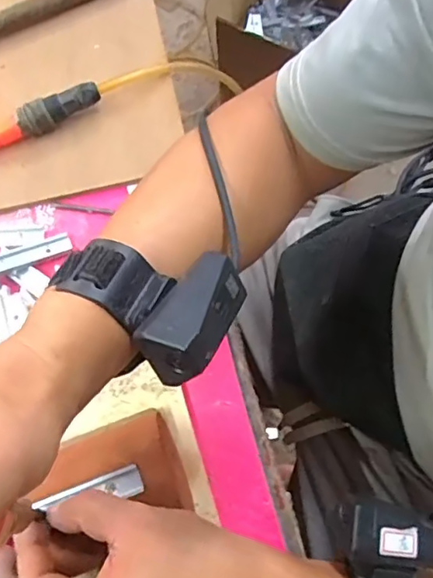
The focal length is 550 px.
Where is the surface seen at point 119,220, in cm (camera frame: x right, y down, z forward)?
(-5.5, -3.9, 30.9)

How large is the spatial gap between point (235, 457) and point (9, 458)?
0.259 meters

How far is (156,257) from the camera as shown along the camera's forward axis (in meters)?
0.302

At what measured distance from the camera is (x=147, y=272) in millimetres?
287

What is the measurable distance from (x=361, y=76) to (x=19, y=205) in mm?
324

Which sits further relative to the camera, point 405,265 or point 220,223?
point 405,265

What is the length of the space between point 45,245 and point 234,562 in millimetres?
302

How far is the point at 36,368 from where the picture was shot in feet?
0.803

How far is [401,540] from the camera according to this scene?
0.315 metres

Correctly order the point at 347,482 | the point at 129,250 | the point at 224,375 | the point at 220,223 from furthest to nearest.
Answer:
the point at 347,482 > the point at 224,375 > the point at 220,223 > the point at 129,250

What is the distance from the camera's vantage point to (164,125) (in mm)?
496

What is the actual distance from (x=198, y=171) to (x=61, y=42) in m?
0.292

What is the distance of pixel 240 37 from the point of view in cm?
90.8

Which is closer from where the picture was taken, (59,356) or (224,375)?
(59,356)

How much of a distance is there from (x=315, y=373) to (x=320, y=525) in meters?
0.154

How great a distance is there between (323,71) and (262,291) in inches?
11.64

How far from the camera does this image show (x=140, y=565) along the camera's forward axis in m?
0.288

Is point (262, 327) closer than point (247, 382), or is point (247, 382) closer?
point (247, 382)

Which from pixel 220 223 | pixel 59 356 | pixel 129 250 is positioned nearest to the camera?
pixel 59 356

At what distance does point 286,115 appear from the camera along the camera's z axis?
33.3 centimetres

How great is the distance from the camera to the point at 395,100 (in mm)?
288

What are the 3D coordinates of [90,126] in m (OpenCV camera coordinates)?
(-0.115, -0.149, 0.494)

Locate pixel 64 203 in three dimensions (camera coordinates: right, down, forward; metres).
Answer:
(-0.136, -0.077, 0.487)
